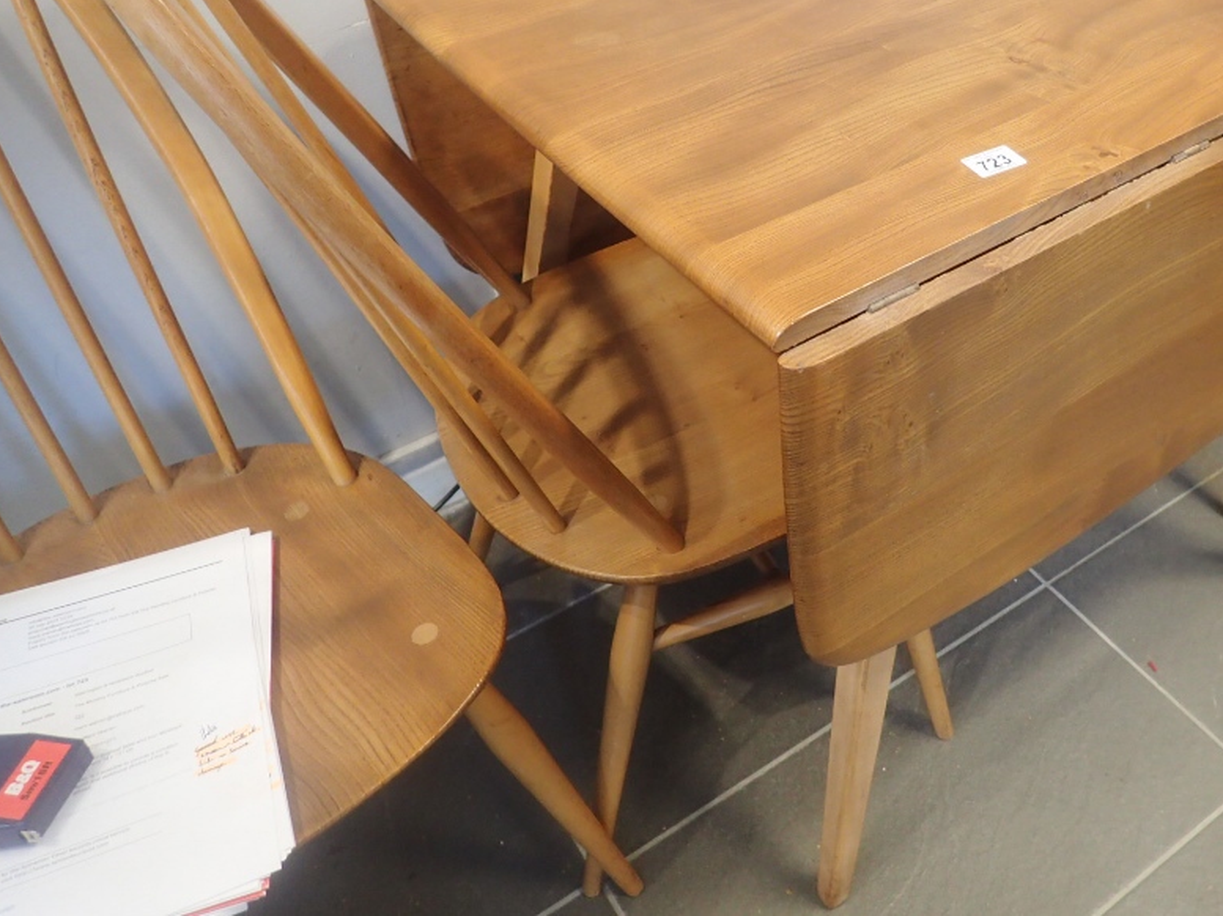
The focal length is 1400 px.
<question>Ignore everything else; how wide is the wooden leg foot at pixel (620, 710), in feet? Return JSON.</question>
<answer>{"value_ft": 0.1}</answer>
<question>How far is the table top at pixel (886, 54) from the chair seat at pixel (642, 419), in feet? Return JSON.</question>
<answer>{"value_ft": 1.3}</answer>
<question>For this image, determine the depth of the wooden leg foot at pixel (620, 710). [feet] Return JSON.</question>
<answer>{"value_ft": 4.3}</answer>
